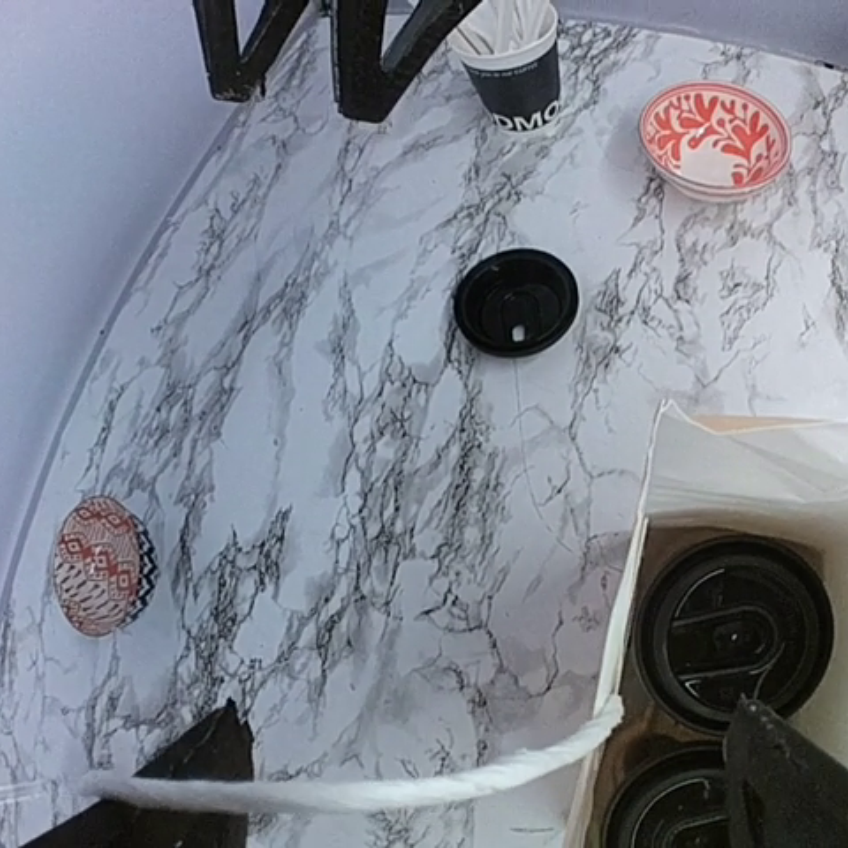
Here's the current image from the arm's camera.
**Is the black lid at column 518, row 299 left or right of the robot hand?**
Right.

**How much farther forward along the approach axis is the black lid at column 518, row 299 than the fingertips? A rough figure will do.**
Around 37 centimetres.

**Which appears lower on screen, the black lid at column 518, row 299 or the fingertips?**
The fingertips.

